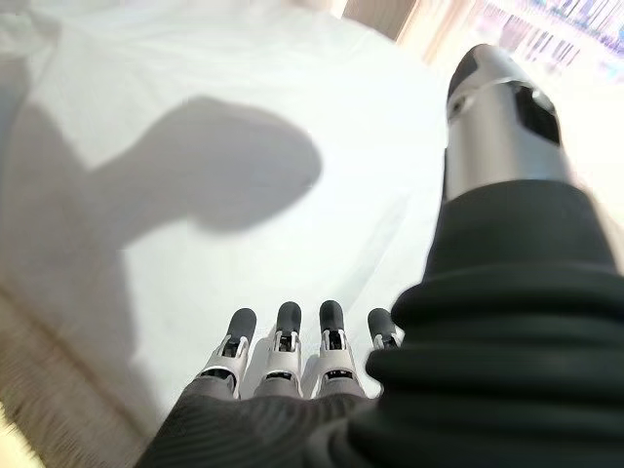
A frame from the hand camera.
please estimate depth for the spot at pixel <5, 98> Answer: 0.251m.
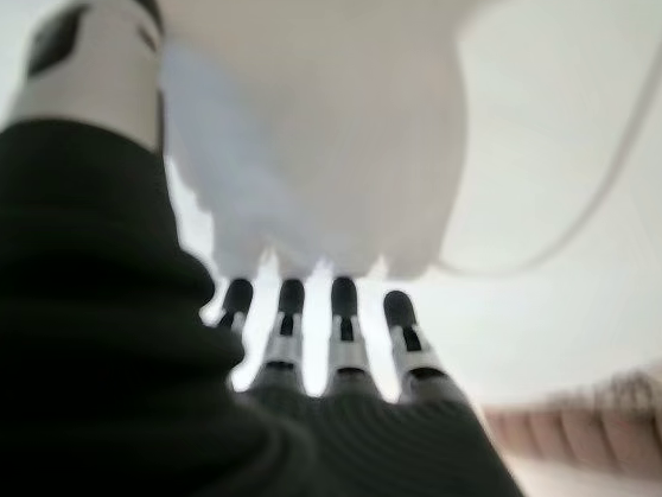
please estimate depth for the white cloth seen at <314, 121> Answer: 0.104m.
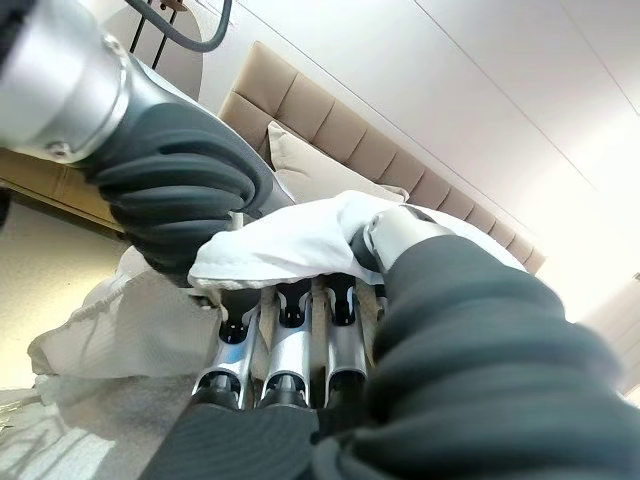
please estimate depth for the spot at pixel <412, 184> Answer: 1.482m.
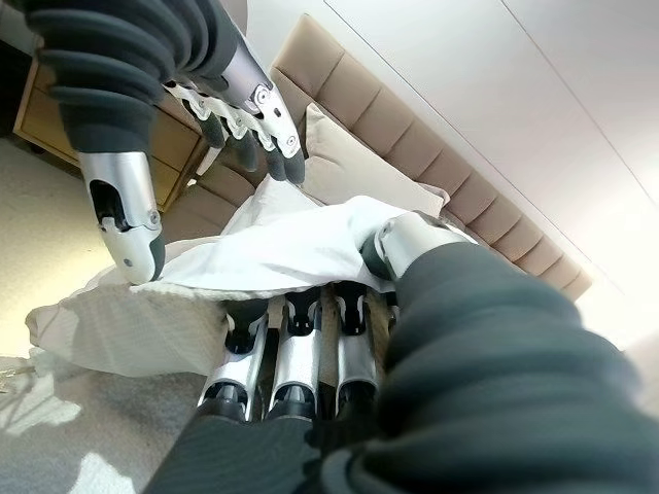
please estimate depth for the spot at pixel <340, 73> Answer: 1.171m.
